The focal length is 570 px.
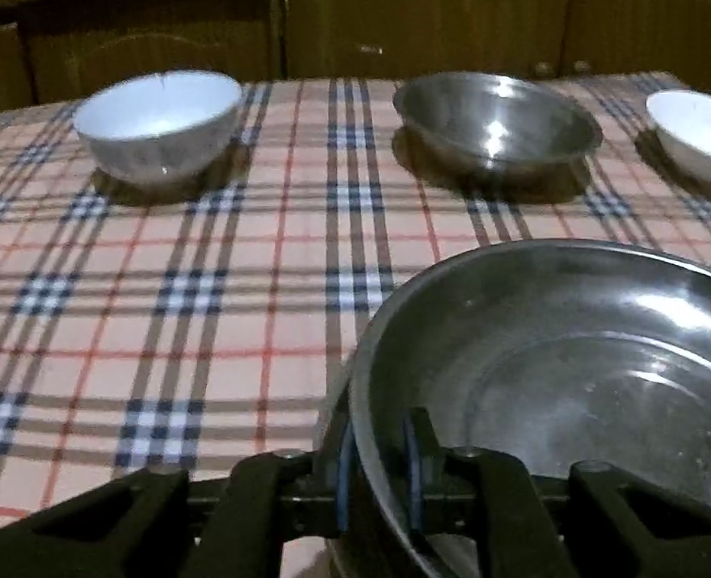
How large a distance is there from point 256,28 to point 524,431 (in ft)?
2.167

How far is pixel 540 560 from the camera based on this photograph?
66 mm

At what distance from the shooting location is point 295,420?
0.851 ft

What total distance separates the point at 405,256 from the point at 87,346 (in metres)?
0.198

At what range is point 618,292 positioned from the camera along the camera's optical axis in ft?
0.739

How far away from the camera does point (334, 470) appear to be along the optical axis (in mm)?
108

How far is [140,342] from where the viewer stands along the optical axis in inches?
11.66

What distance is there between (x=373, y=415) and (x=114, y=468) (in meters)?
0.150

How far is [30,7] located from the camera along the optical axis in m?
0.634

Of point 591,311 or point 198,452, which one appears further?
point 198,452

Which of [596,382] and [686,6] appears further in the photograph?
[686,6]

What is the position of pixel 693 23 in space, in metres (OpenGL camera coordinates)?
(0.476, 0.384, -0.647)

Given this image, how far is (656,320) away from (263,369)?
18.8 centimetres

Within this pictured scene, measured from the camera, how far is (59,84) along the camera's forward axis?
0.714m

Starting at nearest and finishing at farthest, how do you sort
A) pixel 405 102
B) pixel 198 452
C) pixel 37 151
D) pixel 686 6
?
pixel 198 452 < pixel 405 102 < pixel 37 151 < pixel 686 6

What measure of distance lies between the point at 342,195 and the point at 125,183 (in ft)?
0.570

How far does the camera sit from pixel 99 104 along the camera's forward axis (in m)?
0.398

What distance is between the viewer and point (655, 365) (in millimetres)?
208

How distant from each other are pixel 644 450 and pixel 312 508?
0.140m

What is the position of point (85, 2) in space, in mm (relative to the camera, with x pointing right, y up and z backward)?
(-370, 387, -642)

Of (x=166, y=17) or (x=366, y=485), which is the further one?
(x=166, y=17)

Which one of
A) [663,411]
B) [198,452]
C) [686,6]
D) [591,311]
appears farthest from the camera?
[686,6]

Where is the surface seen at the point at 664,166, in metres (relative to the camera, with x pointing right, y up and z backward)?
(0.289, 0.117, -0.473)
